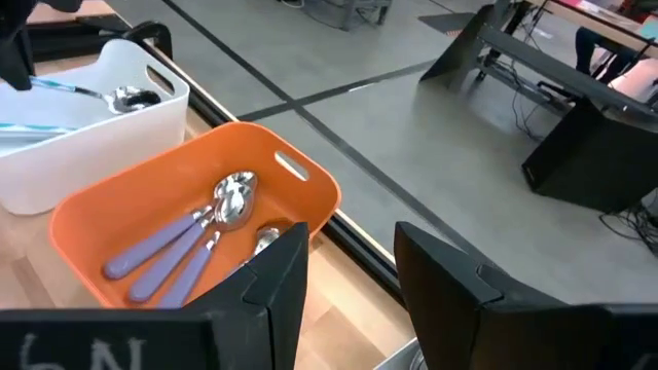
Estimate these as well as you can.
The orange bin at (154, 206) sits twenty-six centimetres from the gripper's fingertips.
